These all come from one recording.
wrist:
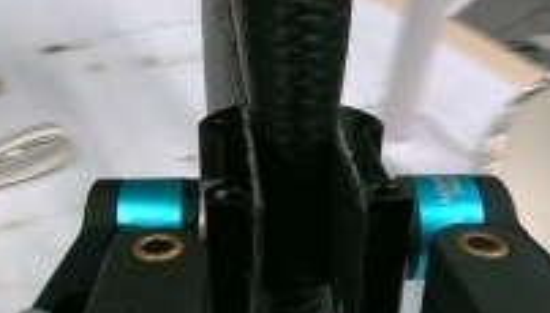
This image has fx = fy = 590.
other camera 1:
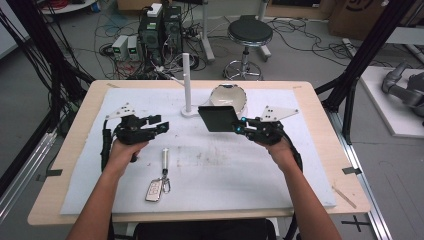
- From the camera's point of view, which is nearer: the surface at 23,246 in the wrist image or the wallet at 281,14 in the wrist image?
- the wallet at 281,14 in the wrist image
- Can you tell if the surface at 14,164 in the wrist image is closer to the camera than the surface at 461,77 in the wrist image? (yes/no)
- yes
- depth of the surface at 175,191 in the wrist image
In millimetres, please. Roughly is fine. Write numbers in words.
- ninety-one millimetres
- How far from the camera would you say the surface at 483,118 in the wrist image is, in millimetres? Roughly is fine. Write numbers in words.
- three hundred eighty-eight millimetres
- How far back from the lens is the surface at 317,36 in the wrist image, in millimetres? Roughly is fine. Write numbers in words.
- ninety-four millimetres
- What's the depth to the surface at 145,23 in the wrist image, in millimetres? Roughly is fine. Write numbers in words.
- four hundred sixty-seven millimetres
